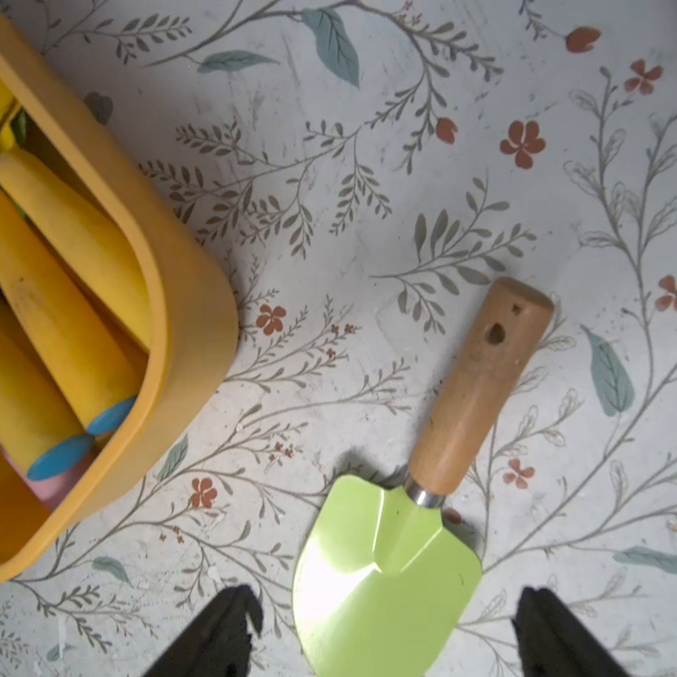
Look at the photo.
If this photo were rotated a full 360 degrees, would the shovel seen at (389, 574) end up to the left or right of the wooden handle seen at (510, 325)? Answer: left
Would a person facing the camera need to reach to their left to get the wooden handle? Answer: yes
If this image loads line by line from the top down, which of the wooden handle or the shovel appears on screen first? Answer: the wooden handle
